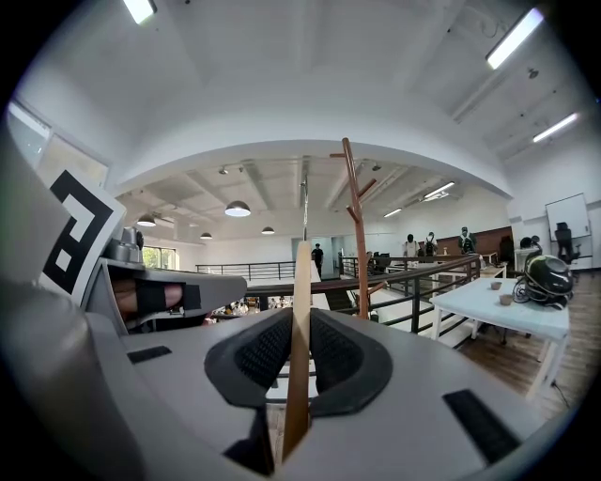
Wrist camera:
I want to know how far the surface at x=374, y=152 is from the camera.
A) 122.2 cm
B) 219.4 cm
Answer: A) 122.2 cm
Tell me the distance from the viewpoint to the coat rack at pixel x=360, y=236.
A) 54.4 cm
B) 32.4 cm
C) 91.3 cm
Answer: A) 54.4 cm
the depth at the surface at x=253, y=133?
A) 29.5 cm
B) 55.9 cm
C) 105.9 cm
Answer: C) 105.9 cm
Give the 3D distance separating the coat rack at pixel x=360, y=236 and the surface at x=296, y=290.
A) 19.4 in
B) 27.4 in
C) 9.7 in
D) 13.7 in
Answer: A) 19.4 in
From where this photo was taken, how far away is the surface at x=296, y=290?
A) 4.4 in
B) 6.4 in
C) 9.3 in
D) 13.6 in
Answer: A) 4.4 in
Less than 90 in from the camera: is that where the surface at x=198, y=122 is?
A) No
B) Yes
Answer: B) Yes
